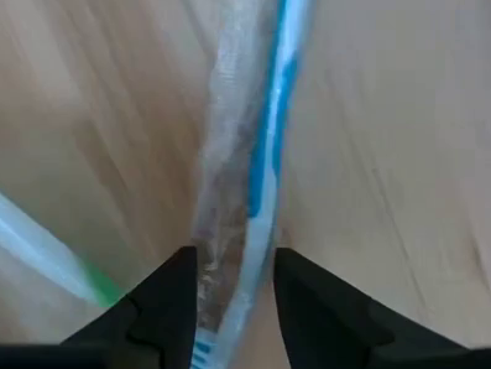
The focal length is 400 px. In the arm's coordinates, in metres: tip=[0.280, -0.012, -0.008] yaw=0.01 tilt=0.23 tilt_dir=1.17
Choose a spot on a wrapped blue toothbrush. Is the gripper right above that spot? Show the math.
Wrapped blue toothbrush: pixel (262, 156)
Going straight down, the gripper lands at: (233, 256)
Error right in the picture: about 0.008 m
Error up in the picture: about 0.028 m
Picture right, in the arm's axes = (cos(yaw), sin(yaw)) = (cos(0.01), sin(0.01)) = (1.000, 0.010)
Picture up, in the arm's axes = (-sin(yaw), cos(yaw)) = (-0.010, 1.000)
Move = error right * picture right + error up * picture up = 0.008 * (1.000, 0.010) + 0.028 * (-0.010, 1.000) = (0.008, 0.028) m
New position = tip + move = (0.280, -0.012) + (0.008, 0.028) = (0.288, 0.016) m
Distance to move = sqrt(0.008^2 + 0.028^2) = 0.029 m
Lined up (within 0.02 m)? 0.029 >= 0.02, so no
